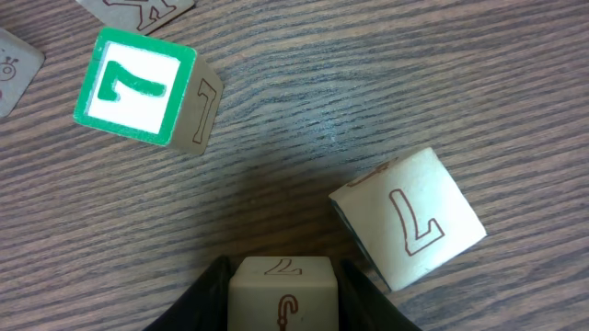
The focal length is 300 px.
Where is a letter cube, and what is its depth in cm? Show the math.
Location: (406, 211)
Edges: (360, 245), (456, 184)
Size in the image = √((456 - 360)² + (245 - 184)²) = 114 px
Real size ≈ 3.0 cm
Distance from the camera = focal length · real size / size in the image = 300 · 3.0 / 114 = 7.9 cm
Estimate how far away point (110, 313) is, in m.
0.110
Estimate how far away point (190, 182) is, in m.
0.111
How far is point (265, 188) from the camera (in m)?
0.111
